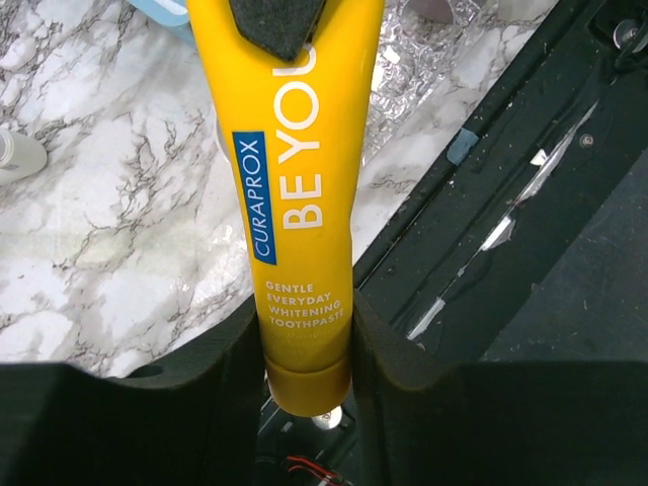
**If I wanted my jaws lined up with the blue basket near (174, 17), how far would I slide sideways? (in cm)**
left: 10.1 cm

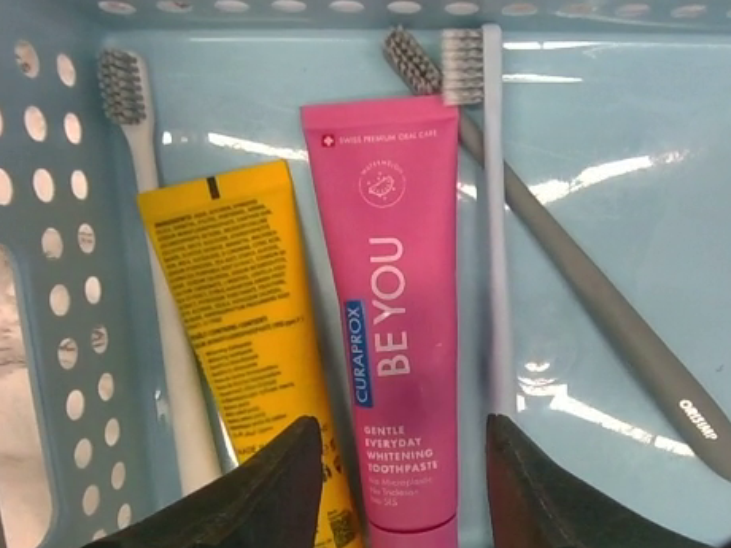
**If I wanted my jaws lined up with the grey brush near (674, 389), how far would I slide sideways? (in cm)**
right: 8.6 cm

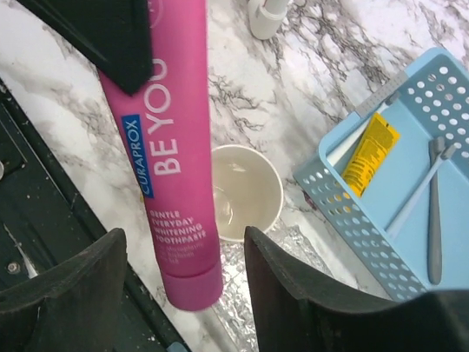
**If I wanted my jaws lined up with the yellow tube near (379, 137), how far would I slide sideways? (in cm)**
right: 23.0 cm

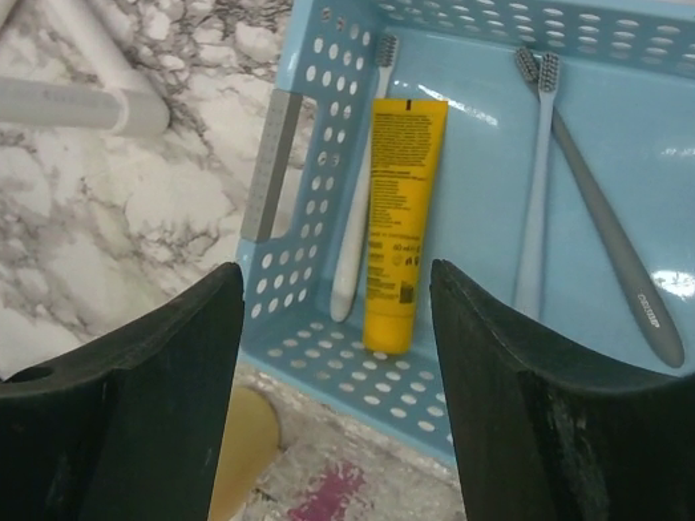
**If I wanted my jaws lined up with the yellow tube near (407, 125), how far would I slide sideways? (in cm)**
right: 3.7 cm

